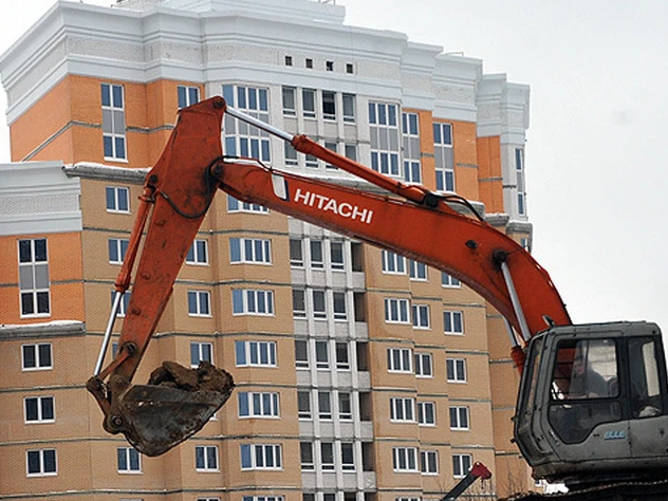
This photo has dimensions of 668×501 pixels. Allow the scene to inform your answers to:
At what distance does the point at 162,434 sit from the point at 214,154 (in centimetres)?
490

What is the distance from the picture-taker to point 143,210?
31033 millimetres

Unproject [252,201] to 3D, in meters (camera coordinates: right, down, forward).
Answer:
(-1.35, -0.81, 31.31)

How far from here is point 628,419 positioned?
2751cm

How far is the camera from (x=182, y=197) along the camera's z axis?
103ft

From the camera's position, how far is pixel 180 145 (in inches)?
1231

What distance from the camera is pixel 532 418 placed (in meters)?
27.8

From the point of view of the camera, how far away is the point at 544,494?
1098 inches

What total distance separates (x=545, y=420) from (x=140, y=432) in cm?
628

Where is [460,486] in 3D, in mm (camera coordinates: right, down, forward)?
(5092, 9527, 76650)

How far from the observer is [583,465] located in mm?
27447

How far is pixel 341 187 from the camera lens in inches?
1261

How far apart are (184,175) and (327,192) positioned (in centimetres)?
236

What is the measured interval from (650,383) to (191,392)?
7122 millimetres

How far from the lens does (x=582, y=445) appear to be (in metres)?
27.5

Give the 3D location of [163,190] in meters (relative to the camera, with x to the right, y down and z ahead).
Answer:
(-2.79, -0.98, 31.16)

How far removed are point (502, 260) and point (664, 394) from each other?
4.09m

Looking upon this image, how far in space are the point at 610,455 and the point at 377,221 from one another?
5983 millimetres
